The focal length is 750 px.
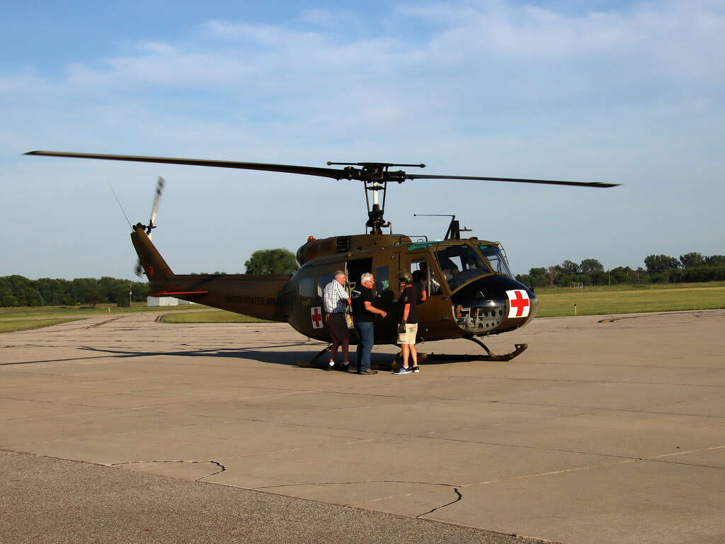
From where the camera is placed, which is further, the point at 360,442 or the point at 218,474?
the point at 360,442

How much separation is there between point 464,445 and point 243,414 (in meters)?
3.24

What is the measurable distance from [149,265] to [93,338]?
12.0 metres

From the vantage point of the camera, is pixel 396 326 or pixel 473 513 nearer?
pixel 473 513

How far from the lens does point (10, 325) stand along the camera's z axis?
169ft

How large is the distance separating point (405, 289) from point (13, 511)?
28.7 feet

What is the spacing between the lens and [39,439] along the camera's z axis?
24.8 ft

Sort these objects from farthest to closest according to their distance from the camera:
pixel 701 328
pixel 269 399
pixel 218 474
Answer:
pixel 701 328
pixel 269 399
pixel 218 474

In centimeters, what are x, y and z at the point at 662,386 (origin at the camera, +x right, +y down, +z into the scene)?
(399, 152, 997)

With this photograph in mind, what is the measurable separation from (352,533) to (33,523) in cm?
202

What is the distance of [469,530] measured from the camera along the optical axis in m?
4.24

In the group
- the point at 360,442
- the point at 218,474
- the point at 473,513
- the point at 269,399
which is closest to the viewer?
the point at 473,513

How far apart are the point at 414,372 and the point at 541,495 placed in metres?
8.03

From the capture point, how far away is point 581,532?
413cm

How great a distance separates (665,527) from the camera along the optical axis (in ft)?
13.6

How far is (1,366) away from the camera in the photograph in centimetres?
1711

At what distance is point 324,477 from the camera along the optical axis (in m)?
5.60

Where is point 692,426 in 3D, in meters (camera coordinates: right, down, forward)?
(3.13, 1.46, 7.09)

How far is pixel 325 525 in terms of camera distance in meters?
4.42

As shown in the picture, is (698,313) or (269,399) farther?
(698,313)

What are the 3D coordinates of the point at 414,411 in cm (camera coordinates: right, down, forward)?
(61, 162, 872)

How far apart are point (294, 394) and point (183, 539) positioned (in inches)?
256

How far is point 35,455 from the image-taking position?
6720mm
